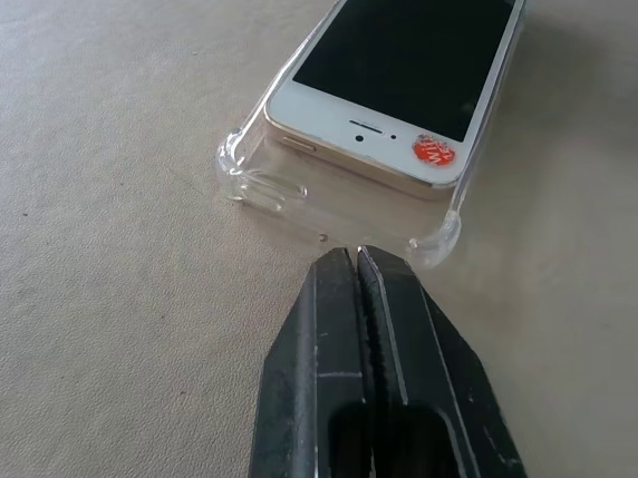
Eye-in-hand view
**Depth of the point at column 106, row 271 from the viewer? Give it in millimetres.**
102 mm

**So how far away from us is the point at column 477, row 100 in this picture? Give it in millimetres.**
121 mm

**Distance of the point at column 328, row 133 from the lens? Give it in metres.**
0.112 m

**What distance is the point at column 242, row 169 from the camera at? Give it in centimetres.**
11.7 cm

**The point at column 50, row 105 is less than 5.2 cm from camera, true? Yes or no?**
no

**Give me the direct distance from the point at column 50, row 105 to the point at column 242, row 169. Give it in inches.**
2.5 in

